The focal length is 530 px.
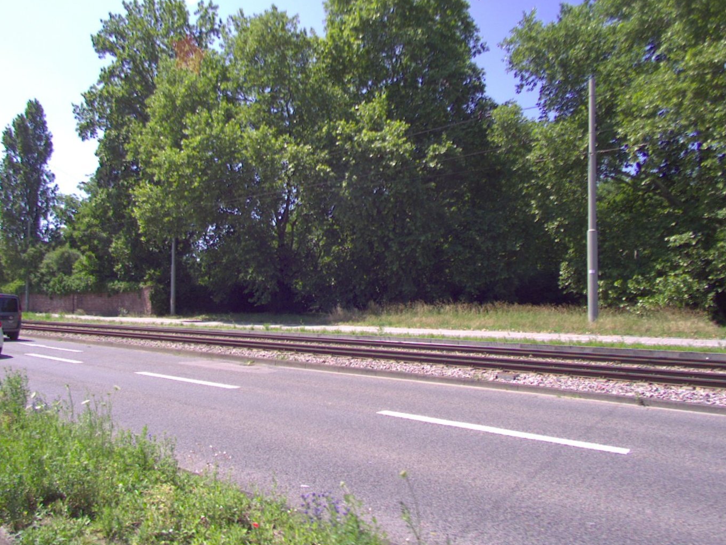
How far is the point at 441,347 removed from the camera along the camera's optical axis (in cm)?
1572

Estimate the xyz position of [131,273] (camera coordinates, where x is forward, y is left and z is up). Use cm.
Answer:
(4050, 1845, -7)

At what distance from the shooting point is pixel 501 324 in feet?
75.5

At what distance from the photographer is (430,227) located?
31.4m

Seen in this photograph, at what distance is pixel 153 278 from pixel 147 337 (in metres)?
19.1

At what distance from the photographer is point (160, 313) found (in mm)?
38017

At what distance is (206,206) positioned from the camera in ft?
112

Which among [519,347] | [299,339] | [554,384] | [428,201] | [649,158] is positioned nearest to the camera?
[554,384]

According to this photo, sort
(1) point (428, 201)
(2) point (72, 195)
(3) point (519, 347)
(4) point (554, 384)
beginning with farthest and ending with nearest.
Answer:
1. (2) point (72, 195)
2. (1) point (428, 201)
3. (3) point (519, 347)
4. (4) point (554, 384)

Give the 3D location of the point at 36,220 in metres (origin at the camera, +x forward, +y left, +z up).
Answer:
(56.01, 36.57, 5.69)

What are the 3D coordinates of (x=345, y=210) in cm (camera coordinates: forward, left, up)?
(2954, 98, 333)

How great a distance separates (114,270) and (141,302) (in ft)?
17.9

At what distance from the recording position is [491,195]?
41.7 m

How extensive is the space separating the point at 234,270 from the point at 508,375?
27582mm

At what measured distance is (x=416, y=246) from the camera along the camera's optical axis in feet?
100.0

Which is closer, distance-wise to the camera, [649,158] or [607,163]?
[649,158]

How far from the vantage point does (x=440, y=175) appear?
36.3 m

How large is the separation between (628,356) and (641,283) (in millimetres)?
13338

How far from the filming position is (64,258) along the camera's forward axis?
4842 cm

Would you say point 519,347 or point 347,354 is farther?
point 519,347

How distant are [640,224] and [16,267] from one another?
57.7m

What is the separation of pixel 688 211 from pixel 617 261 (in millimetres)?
3807

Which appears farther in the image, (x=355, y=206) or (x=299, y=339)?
(x=355, y=206)
